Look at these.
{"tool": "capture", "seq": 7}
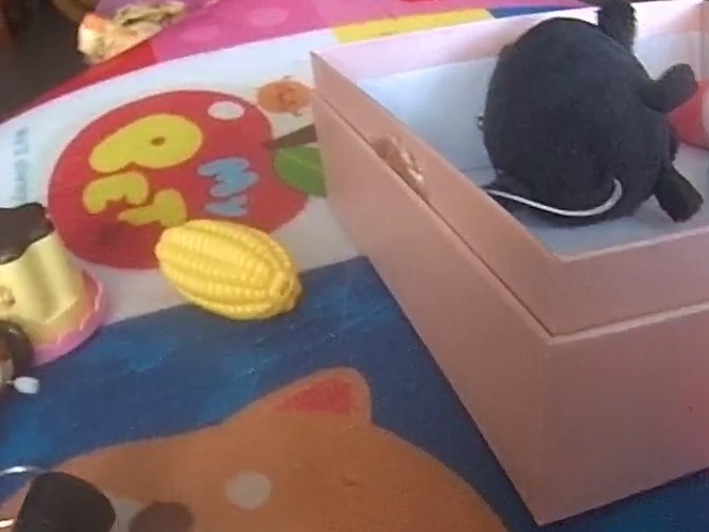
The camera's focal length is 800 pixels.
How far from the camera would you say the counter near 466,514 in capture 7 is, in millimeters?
Around 182 mm.
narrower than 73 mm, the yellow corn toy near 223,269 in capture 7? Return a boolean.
True
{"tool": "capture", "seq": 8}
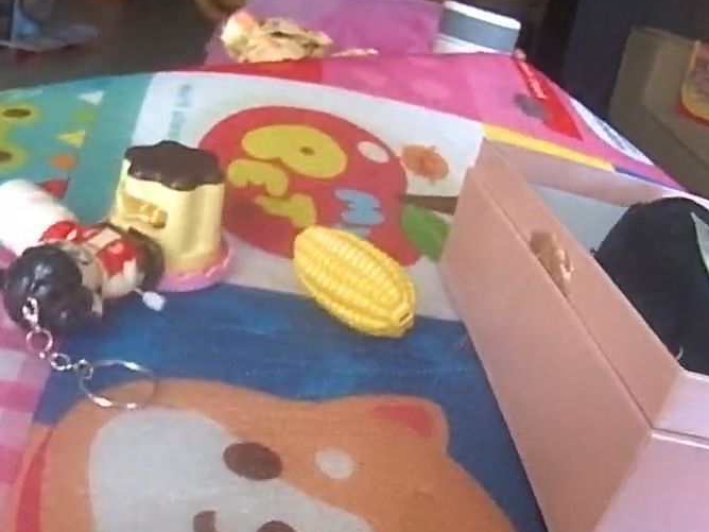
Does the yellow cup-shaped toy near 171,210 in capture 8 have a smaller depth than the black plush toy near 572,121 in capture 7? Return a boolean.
False
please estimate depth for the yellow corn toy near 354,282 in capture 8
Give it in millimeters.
Around 282 mm.
